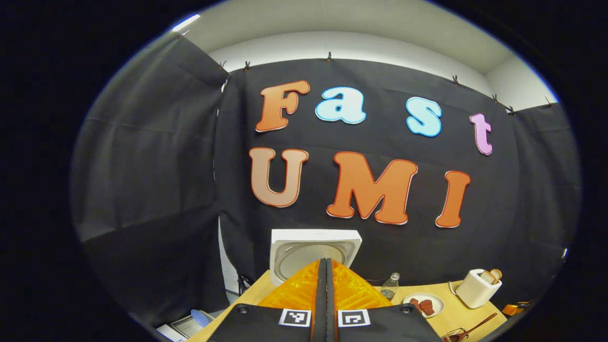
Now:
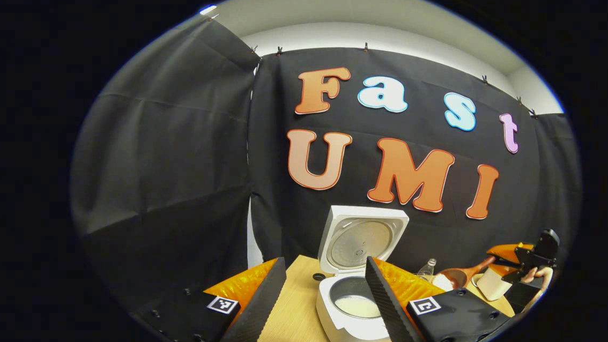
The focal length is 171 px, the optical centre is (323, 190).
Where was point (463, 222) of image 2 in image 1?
[433, 232]
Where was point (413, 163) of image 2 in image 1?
[372, 176]
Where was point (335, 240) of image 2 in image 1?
[279, 264]
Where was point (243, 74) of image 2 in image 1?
[210, 91]
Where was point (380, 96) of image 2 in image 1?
[338, 108]
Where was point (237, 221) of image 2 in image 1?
[208, 238]
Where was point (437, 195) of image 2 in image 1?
[401, 207]
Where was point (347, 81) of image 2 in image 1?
[306, 94]
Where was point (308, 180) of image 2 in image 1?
[269, 198]
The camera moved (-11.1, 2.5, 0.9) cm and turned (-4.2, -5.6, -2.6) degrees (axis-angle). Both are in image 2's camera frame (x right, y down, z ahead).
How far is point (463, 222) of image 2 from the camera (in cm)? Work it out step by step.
Match in image 1: (433, 232)
Lens distortion: too large to triangulate
Depth ~ 62.2 cm
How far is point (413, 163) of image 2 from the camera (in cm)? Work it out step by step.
Match in image 1: (372, 176)
Lens distortion: too large to triangulate
Depth ~ 66.2 cm
